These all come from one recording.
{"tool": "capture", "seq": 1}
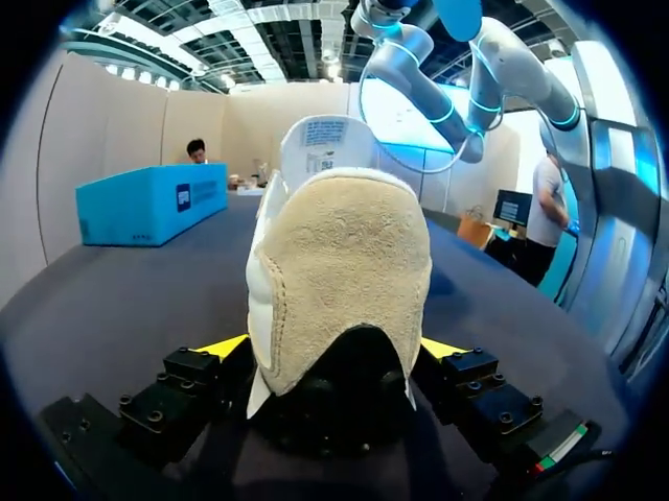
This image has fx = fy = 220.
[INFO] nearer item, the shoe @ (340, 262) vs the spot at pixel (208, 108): The shoe @ (340, 262).
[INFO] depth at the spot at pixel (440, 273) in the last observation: 0.292 m.
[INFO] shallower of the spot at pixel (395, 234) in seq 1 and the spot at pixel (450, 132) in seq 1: The spot at pixel (395, 234) in seq 1.
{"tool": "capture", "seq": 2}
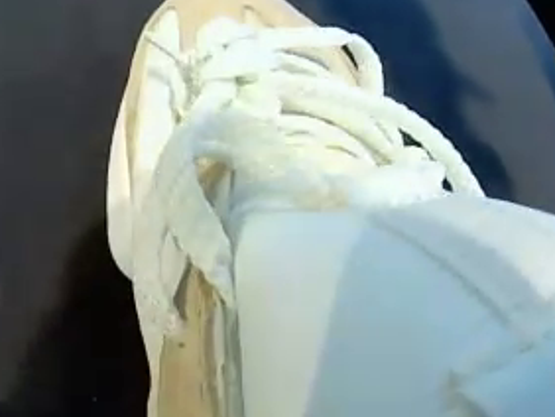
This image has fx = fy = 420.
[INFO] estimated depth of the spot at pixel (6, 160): 0.154 m.
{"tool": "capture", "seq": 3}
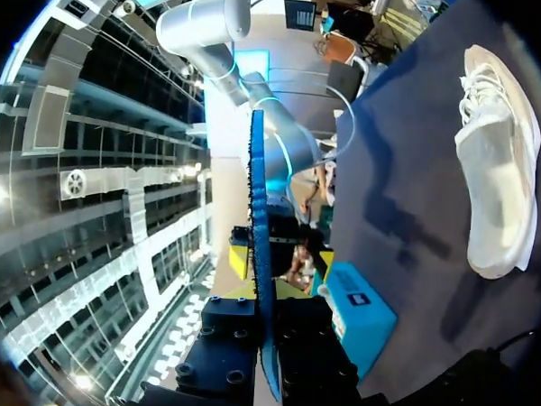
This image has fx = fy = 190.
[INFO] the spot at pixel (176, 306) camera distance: 5.230 m.
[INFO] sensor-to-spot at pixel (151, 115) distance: 3.909 m.
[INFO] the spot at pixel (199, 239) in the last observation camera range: 6.987 m.
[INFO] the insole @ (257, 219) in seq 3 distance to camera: 0.081 m.
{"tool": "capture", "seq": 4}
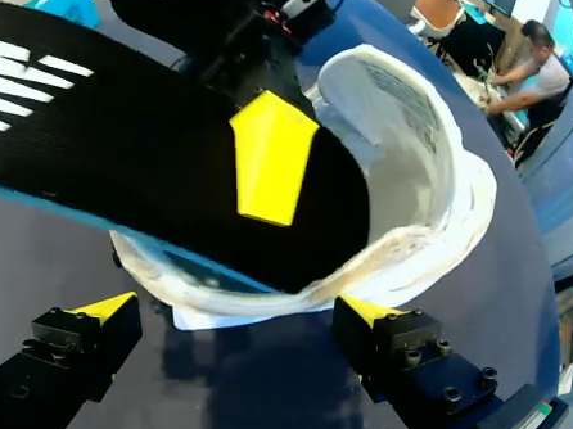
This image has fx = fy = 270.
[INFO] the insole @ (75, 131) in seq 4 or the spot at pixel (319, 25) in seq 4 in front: The insole @ (75, 131) in seq 4.
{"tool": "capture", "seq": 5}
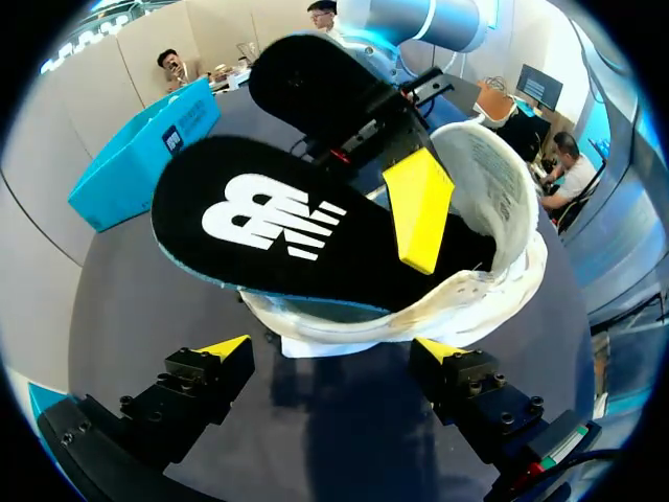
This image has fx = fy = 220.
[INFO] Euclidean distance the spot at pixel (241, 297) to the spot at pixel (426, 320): 0.181 m.
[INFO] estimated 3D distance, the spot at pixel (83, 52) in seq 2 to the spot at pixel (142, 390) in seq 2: 0.162 m.
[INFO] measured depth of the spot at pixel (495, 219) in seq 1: 2.076 m.
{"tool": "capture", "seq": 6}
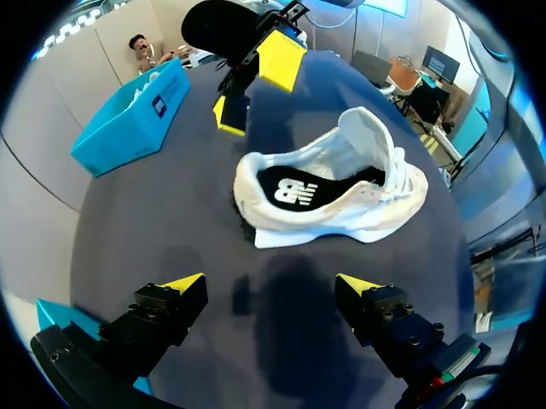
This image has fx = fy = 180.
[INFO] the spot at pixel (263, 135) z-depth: 0.337 m.
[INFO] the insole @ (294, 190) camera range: 0.201 m.
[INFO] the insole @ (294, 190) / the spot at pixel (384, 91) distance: 1.458 m.
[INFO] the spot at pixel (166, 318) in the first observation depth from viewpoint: 0.155 m.
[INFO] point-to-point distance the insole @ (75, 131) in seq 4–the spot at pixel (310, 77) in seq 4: 0.305 m.
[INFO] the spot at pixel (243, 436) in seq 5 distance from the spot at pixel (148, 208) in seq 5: 0.400 m.
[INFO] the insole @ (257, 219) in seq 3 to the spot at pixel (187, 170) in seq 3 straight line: 6.919 m.
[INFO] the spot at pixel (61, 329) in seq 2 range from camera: 0.139 m.
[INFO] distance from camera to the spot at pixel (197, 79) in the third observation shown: 5.043 m.
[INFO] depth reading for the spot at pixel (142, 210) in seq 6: 0.287 m.
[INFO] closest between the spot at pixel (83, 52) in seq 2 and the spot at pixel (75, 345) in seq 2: The spot at pixel (75, 345) in seq 2.
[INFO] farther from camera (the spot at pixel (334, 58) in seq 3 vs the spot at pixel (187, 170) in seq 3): The spot at pixel (187, 170) in seq 3.
